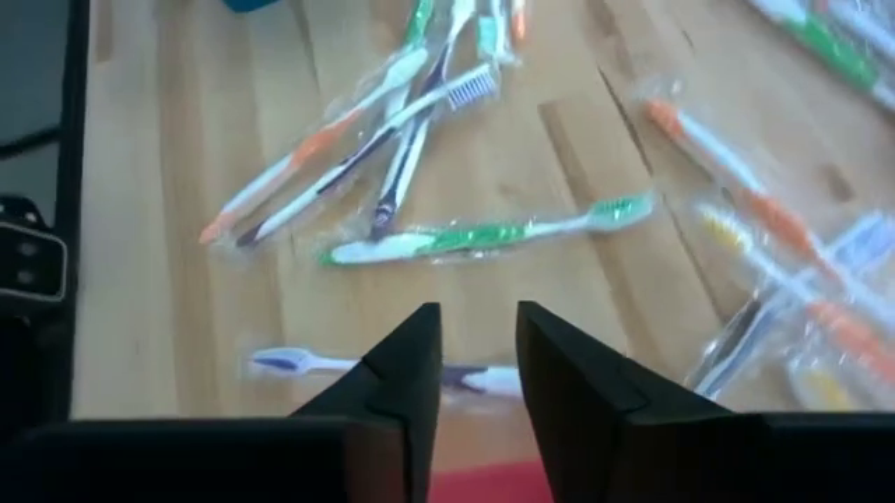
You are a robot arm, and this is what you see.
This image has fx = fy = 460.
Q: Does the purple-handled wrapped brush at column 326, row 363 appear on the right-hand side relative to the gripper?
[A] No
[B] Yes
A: [A] No
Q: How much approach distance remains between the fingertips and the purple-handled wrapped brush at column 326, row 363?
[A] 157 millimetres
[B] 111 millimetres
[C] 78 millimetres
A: [B] 111 millimetres
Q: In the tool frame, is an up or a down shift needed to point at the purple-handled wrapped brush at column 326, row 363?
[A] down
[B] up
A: [A] down
